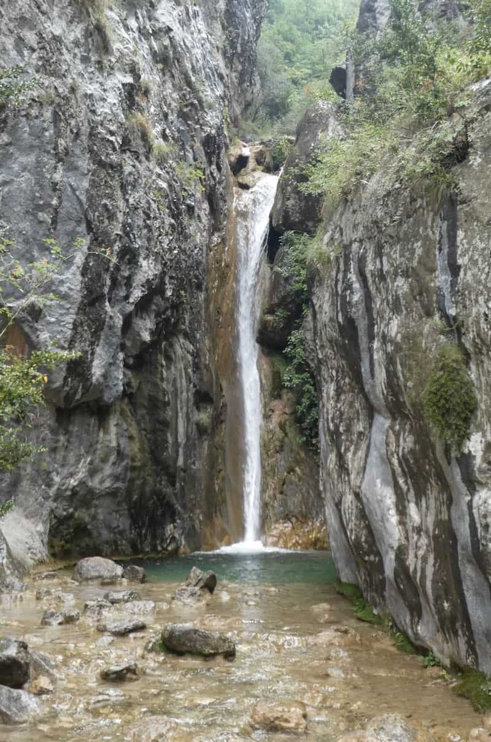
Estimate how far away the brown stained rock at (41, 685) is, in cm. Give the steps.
Edge pixels: (29, 685), (54, 685)
Physical size: about 22.7 cm
Size in the image = 54 - 29 = 25 px
Focal length: about 590 px
Distance = focal length * physical size / size in the image = 590 * 22.7 / 25 = 535.7 cm
